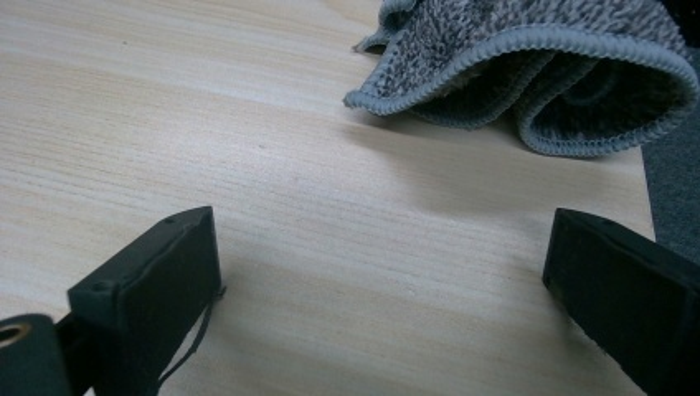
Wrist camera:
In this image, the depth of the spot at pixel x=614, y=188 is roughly 11.1 centimetres.
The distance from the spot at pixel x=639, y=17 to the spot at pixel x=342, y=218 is 8.7 centimetres.
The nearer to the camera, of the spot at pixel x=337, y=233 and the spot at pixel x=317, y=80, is the spot at pixel x=337, y=233.
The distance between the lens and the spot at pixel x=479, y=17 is 9.3 centimetres.
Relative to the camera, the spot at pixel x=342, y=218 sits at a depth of 10.6 centimetres.
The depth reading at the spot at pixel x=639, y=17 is 8.2 centimetres.
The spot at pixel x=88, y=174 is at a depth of 11.4 centimetres.
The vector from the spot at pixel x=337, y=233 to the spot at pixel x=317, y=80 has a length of 6.2 centimetres.
